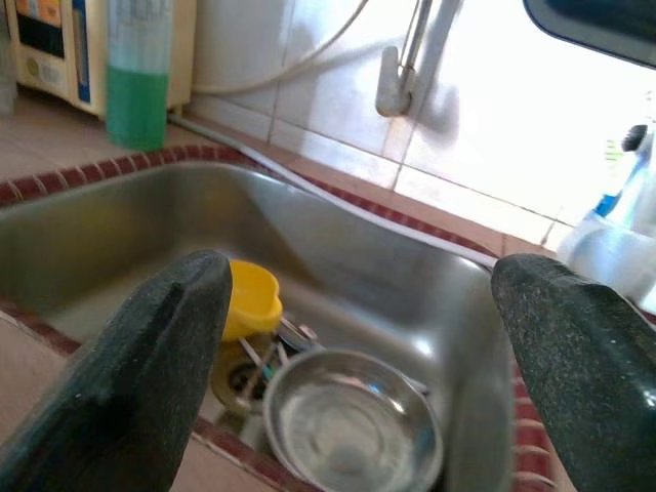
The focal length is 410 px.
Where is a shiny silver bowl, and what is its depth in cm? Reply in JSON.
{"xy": [352, 427], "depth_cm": 38.8}
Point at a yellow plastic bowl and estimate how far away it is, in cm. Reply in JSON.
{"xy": [256, 306], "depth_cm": 43.8}
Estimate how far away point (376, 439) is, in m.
0.38
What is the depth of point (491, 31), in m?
0.44
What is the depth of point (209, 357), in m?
0.09
